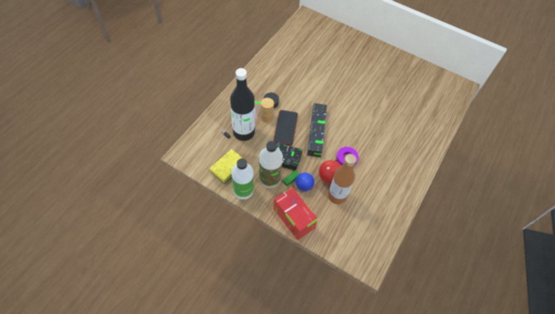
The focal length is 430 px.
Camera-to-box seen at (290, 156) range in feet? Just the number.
4.6
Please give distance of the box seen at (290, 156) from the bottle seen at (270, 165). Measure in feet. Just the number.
0.5
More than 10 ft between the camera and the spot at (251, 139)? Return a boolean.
false
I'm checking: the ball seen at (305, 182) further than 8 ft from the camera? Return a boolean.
false
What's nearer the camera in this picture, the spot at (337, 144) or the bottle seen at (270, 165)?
bottle seen at (270, 165)
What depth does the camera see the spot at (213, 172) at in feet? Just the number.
4.5
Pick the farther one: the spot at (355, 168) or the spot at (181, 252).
spot at (181, 252)
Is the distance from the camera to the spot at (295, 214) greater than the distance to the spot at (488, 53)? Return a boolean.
false
